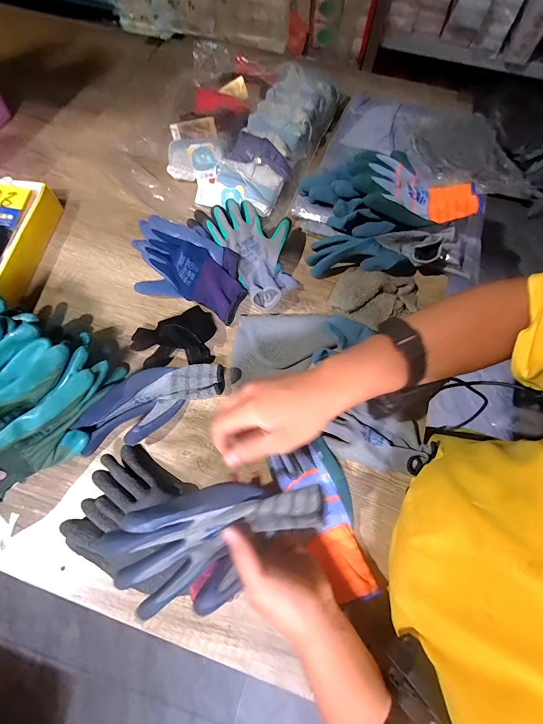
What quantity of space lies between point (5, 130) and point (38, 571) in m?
0.86

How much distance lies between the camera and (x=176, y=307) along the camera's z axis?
1.777 ft

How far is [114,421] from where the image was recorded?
0.45 m

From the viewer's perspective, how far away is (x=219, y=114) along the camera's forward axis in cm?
62.8

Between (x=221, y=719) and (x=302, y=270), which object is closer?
(x=302, y=270)

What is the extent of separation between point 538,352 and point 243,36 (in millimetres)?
1876

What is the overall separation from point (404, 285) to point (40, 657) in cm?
164.7

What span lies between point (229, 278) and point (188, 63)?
640 millimetres

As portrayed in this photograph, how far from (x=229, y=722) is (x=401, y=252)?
1.54 metres

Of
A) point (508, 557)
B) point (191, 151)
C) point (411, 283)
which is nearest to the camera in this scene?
point (508, 557)

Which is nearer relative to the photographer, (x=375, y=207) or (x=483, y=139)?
(x=375, y=207)

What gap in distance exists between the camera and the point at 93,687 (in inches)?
43.24

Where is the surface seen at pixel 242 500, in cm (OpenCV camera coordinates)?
(-2.8, 13.8, 31.9)

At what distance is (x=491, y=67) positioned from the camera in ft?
4.84

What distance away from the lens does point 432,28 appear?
55.51 inches

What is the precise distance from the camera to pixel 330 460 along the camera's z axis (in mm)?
420

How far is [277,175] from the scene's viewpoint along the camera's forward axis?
1.953ft

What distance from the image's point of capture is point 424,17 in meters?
1.38

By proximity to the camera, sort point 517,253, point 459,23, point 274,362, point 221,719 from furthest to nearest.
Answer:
point 517,253, point 459,23, point 221,719, point 274,362

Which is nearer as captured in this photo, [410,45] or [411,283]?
[411,283]

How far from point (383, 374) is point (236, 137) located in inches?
23.24

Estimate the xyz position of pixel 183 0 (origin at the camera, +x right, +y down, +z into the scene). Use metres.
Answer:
(-0.384, -1.579, 1.404)

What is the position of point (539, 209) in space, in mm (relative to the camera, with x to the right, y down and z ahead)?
(1579, -898, 1892)
